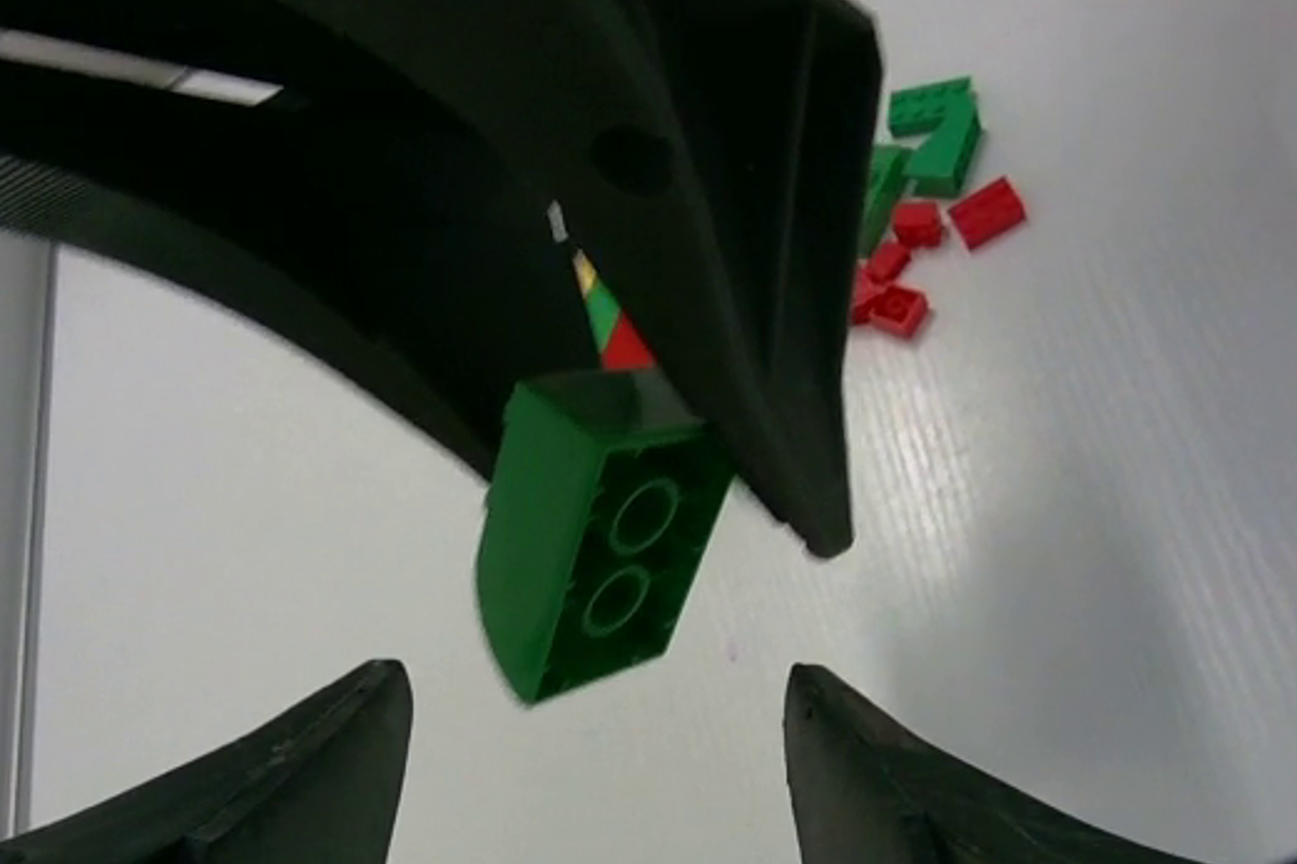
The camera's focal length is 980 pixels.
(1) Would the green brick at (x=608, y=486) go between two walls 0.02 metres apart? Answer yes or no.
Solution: No
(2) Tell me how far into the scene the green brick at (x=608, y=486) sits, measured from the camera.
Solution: Around 13.7 centimetres
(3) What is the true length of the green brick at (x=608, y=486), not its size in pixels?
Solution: Around 5.1 centimetres
